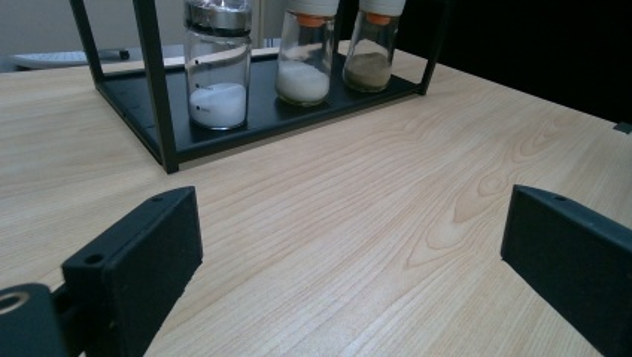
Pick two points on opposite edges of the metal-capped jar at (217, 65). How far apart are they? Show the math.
Real span ≈ 5.6 cm
Edge pixels: (185, 65), (249, 65)
Apparent span = 249 − 185 = 64 px
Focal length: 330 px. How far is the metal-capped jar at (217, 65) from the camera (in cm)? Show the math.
Depth = focal length × real span / apparent span = 330 × 5.6 / 64 = 28.9 cm
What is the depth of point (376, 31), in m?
0.403
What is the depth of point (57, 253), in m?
0.187
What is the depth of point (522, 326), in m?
0.186
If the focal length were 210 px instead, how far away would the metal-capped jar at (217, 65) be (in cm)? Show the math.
Depth = focal length × real span / apparent span = 210 × 5.6 / 64 = 18.4 cm
